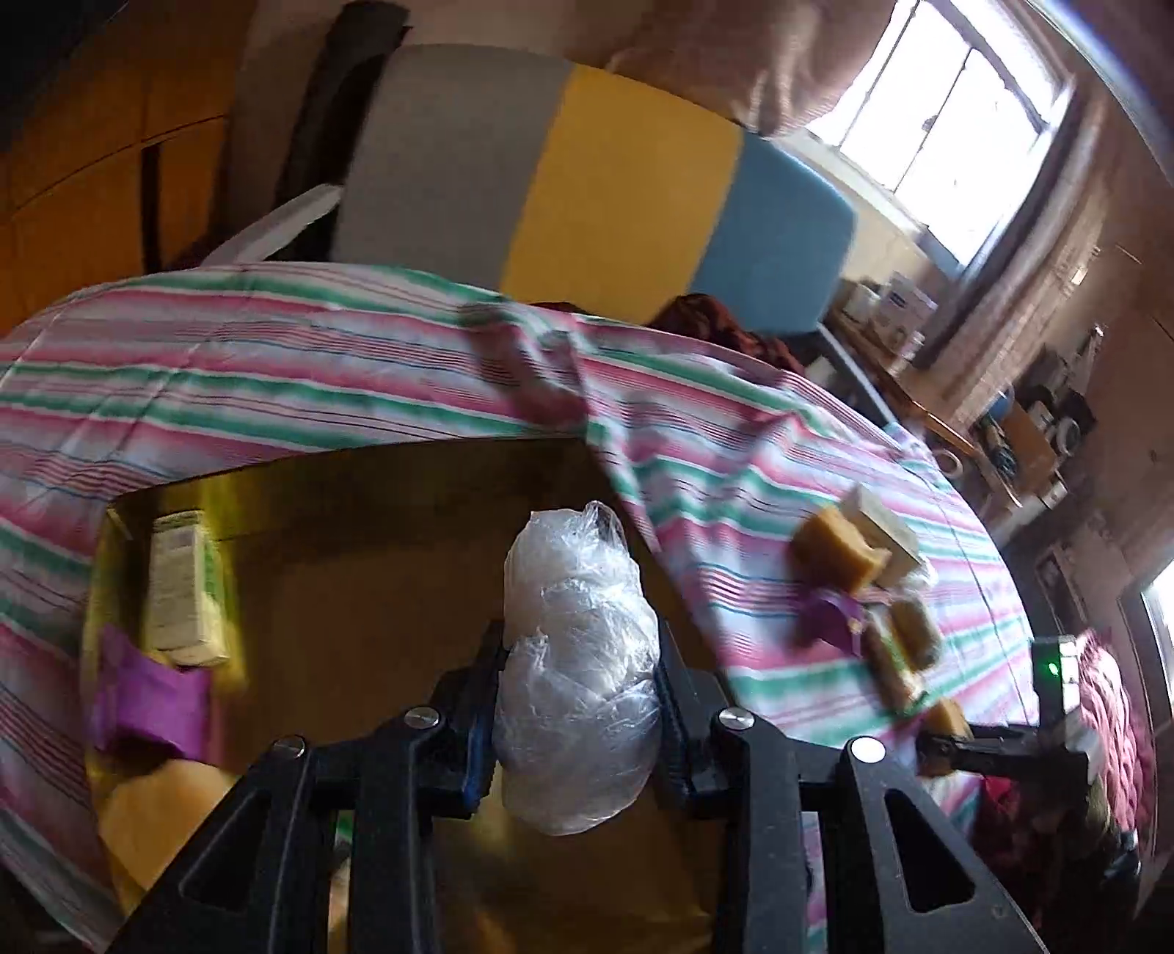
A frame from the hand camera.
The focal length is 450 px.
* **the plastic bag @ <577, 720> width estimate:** 3.3 cm
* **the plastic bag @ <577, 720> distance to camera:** 8.4 cm
